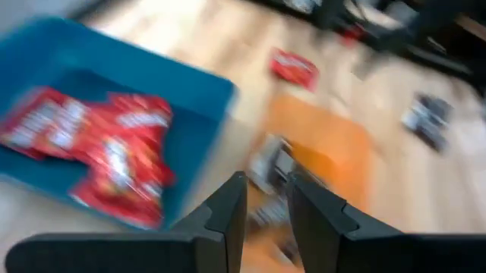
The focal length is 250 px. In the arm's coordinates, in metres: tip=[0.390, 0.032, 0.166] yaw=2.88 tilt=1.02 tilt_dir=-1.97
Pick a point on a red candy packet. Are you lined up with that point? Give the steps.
Red candy packet: pixel (27, 122)
Where the gripper would land if it went straight down: (221, 260)
Error right in the picture: about -0.222 m
Error up in the picture: about 0.125 m
Picture right, in the arm's axes = (cos(yaw), sin(yaw)) = (cos(2.88), sin(2.88)) = (-0.966, 0.259)
Picture up, in the arm's axes = (-sin(yaw), cos(yaw)) = (-0.259, -0.966)
Move = error right * picture right + error up * picture up = -0.222 * (-0.966, 0.259) + 0.125 * (-0.259, -0.966) = (0.182, -0.178) m
Target = tip + move = (0.390, 0.032) + (0.182, -0.178) = (0.572, -0.146) m
Distance to move = sqrt(0.182^2 + (-0.178)^2) = 0.255 m
Lined up (within 0.02 m)? 0.255 >= 0.02, so no
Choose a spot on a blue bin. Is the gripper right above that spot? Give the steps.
Blue bin: pixel (58, 55)
Where the gripper would land if it went straight down: (221, 260)
Error right in the picture: about -0.231 m
Error up in the picture: about 0.230 m
Picture right, in the arm's axes = (cos(yaw), sin(yaw)) = (cos(2.88), sin(2.88)) = (-0.966, 0.259)
Picture up, in the arm's axes = (-sin(yaw), cos(yaw)) = (-0.259, -0.966)
Move = error right * picture right + error up * picture up = -0.231 * (-0.966, 0.259) + 0.230 * (-0.259, -0.966) = (0.164, -0.282) m
Target = tip + move = (0.390, 0.032) + (0.164, -0.282) = (0.554, -0.250) m
Distance to move = sqrt(0.164^2 + (-0.282)^2) = 0.326 m
Lined up (within 0.02 m)? 0.326 >= 0.02, so no
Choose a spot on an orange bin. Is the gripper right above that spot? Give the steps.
Orange bin: pixel (329, 140)
Where the gripper would land if it went straight down: (221, 260)
Error right in the picture: about 0.132 m
Error up in the picture: about 0.144 m
Picture right, in the arm's axes = (cos(yaw), sin(yaw)) = (cos(2.88), sin(2.88)) = (-0.966, 0.259)
Picture up, in the arm's axes = (-sin(yaw), cos(yaw)) = (-0.259, -0.966)
Move = error right * picture right + error up * picture up = 0.132 * (-0.966, 0.259) + 0.144 * (-0.259, -0.966) = (-0.165, -0.105) m
Target = tip + move = (0.390, 0.032) + (-0.165, -0.105) = (0.225, -0.073) m
Distance to move = sqrt((-0.165)^2 + (-0.105)^2) = 0.196 m
Lined up (within 0.02 m)? 0.196 >= 0.02, so no
